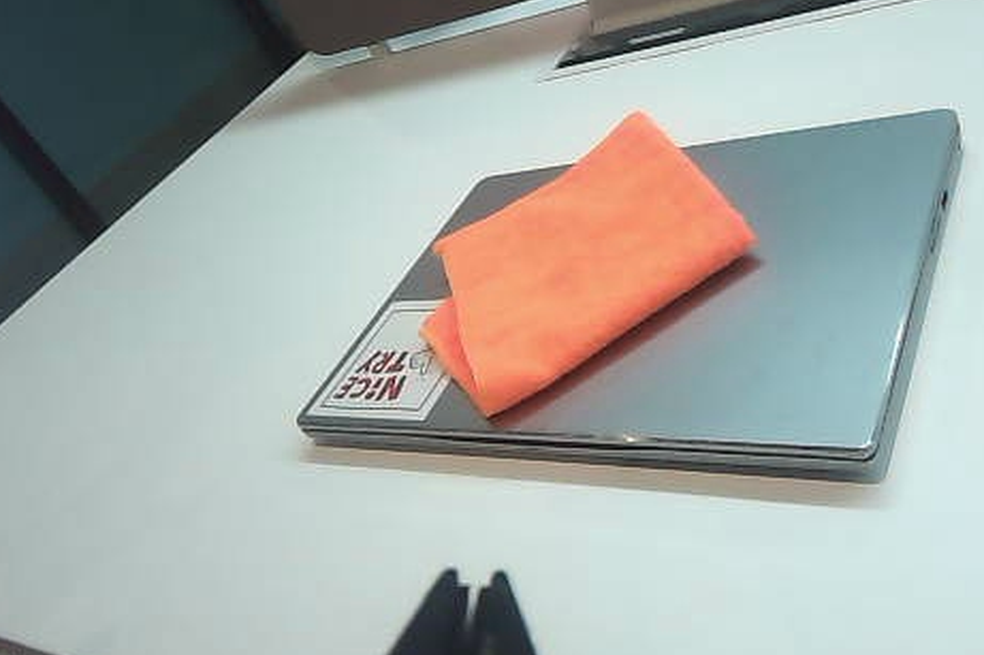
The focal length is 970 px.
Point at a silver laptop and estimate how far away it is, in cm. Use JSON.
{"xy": [775, 372], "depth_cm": 40.7}
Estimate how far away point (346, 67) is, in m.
1.169
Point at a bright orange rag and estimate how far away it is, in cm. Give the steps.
Pixel: (581, 259)
Opposite edges: (436, 351), (701, 172)
Size in pixels = √((701 - 436)² + (351 - 172)²) = 320 px
Physical size ≈ 17.1 cm
Depth = focal length × physical size / size in pixels = 970 × 17.1 / 320 = 51.8 cm
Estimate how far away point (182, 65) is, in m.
3.557
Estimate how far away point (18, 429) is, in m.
0.745
